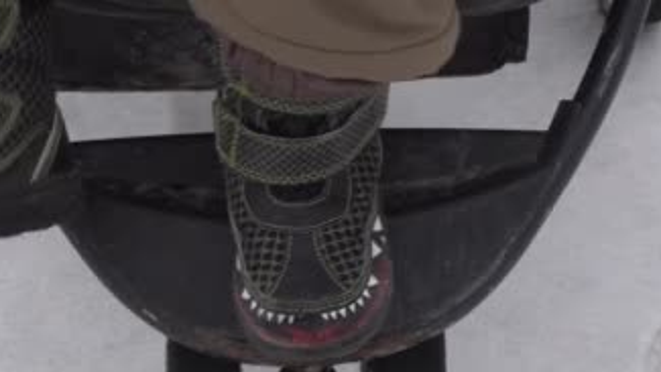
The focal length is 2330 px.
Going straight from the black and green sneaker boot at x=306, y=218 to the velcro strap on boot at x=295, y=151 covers 4 centimetres.
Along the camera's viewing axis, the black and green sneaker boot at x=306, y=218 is 134 centimetres out.
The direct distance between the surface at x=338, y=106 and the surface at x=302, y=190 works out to 6 centimetres.
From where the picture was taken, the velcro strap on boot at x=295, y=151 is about 133 centimetres away.
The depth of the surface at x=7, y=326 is 175 centimetres.
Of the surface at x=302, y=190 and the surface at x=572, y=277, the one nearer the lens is the surface at x=302, y=190.
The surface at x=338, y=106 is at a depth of 132 centimetres.
